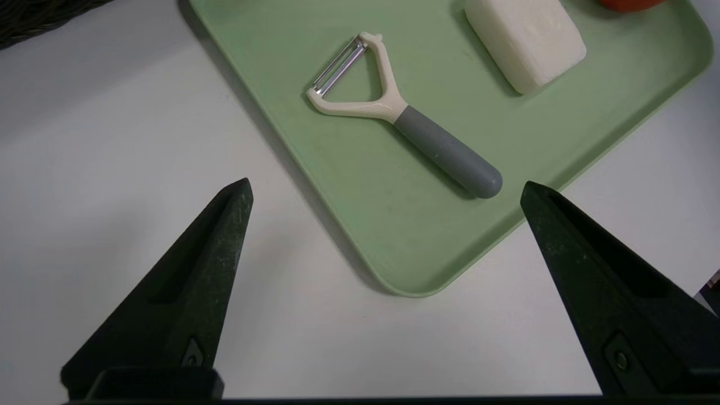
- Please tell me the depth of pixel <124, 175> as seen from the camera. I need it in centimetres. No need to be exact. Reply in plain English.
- From the lens, pixel <124, 175> is about 22 cm away.
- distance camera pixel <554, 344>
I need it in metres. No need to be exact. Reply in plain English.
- Measured from the camera, pixel <554, 344> is 0.26 m away.
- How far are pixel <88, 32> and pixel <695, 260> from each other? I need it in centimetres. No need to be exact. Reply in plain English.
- The actual distance between pixel <88, 32> and pixel <695, 260> is close to 48 cm.
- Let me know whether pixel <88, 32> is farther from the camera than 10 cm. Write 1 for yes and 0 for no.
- 1
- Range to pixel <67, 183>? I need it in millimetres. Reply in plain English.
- The camera sees pixel <67, 183> at a depth of 208 mm.
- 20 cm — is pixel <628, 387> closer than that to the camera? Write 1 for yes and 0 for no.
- 1
